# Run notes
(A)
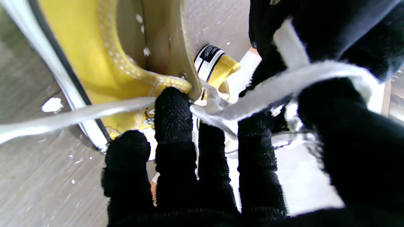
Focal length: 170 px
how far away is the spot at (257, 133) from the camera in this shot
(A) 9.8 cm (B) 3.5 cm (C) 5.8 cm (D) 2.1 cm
A
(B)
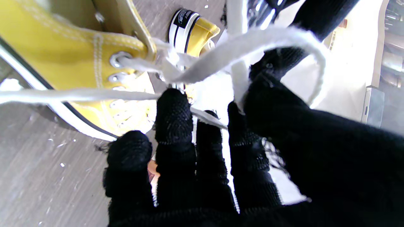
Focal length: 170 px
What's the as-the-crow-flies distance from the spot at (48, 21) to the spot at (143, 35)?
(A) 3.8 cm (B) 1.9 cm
A
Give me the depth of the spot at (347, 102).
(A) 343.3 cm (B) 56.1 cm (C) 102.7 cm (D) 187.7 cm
B
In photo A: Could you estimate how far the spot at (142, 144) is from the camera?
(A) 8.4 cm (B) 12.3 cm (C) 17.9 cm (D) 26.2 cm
A
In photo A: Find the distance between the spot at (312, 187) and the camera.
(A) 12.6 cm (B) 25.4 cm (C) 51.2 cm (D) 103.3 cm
C
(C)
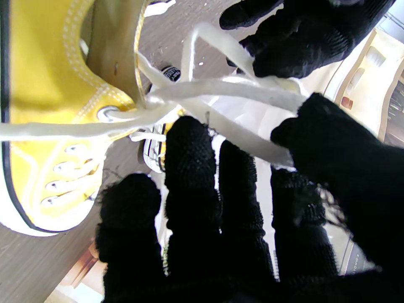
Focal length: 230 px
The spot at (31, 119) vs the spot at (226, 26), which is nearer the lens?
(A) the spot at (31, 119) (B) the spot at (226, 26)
A
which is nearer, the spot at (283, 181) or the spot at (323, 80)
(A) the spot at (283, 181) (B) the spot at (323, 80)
A
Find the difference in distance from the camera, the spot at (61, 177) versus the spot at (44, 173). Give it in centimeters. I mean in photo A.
2.1 cm
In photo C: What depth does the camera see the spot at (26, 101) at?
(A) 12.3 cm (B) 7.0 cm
A
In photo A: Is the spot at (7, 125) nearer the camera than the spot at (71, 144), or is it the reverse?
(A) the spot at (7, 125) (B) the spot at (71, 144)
A
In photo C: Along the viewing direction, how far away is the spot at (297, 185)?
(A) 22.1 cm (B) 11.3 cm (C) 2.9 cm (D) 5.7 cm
B
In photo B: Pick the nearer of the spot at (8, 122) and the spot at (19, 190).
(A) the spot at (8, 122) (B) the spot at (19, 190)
A
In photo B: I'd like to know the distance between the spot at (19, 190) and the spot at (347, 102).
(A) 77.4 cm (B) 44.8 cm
A
